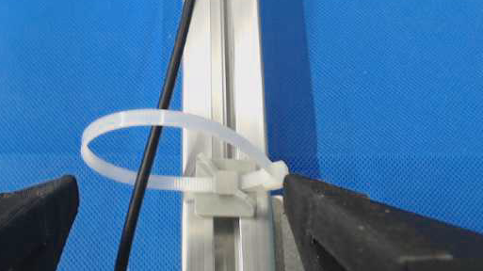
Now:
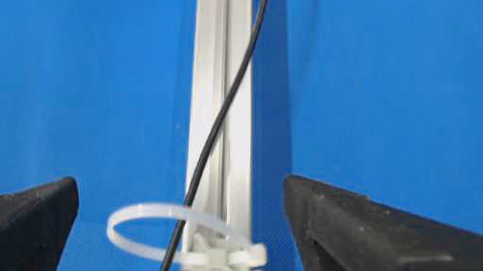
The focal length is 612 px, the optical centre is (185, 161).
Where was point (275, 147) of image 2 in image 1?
[289, 50]
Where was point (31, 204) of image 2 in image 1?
on the gripper
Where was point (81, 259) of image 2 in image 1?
hidden
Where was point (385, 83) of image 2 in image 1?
out of view
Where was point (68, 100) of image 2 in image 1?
[36, 11]
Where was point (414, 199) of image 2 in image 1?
[463, 101]
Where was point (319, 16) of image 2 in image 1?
out of view
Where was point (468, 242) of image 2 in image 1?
on the gripper
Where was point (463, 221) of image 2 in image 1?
out of view
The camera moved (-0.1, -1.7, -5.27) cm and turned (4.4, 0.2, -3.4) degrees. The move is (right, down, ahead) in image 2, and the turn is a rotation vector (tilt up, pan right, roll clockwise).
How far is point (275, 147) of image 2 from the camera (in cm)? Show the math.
In image 1: (289, 50)
Lens distortion: small
Without the rotation = (289, 50) rotated by (-4.4, -0.2, 3.4) degrees = (291, 104)
Disparity in y = 104 − 147 = -43 px
Pixels from centre = 104 − 161 = -57 px
Depth = (focal length × move down − pixels from centre × move ahead) / disparity = (612 × (-1.7) − (-57) × (-5.27)) / (-43) = (-1040.4 − 300.39) / (-43) = -1340.79 / (-43) = 31.2 cm
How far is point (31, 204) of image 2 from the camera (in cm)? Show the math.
In image 1: it moves with the camera, so can't triangulate
Depth ≈ 12.1 cm
